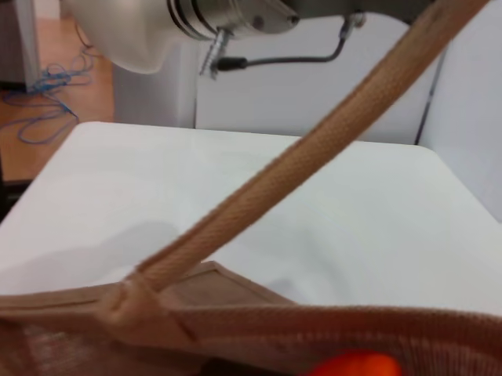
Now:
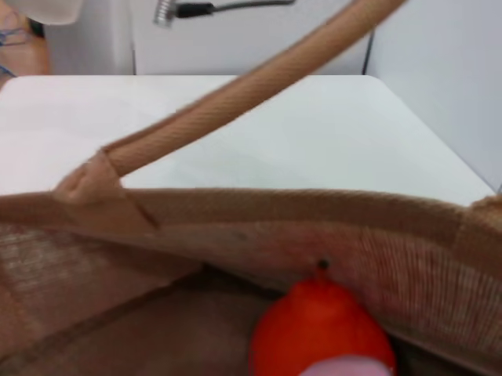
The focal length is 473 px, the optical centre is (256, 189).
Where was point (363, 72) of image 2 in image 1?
[416, 141]
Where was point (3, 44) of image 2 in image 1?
[67, 84]
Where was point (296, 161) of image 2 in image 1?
[346, 226]
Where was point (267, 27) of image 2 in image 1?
[324, 93]
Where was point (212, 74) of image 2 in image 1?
[266, 132]
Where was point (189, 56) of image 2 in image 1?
[247, 114]
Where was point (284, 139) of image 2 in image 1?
[334, 202]
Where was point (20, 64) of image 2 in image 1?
[81, 103]
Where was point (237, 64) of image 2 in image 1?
[291, 124]
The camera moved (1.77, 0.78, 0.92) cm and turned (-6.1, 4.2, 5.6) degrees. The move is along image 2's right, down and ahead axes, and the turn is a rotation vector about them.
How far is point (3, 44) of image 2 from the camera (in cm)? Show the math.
Match in image 1: (67, 84)
Lens distortion: small
With the camera's turn undone = (67, 84) rotated by (6.1, -4.2, -5.6) degrees = (7, 47)
Disparity in x = 7 − 3 = 4 px, too small to triangulate
Depth ≈ 261.9 cm
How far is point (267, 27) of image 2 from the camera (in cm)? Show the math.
Match in image 1: (324, 93)
Lens distortion: small
With the camera's turn undone = (324, 93) rotated by (6.1, -4.2, -5.6) degrees = (278, 35)
Disparity in x = 278 − 267 = 11 px
Pixels from centre = 278 − 256 = 22 px
Depth = (focal length × move right − pixels from centre × move ahead) / disparity = (473 × 1.77 − 22 × 0.92) / 11 = (837.21 − 20.24) / 11 = 816.97 / 11 = 74.3 cm
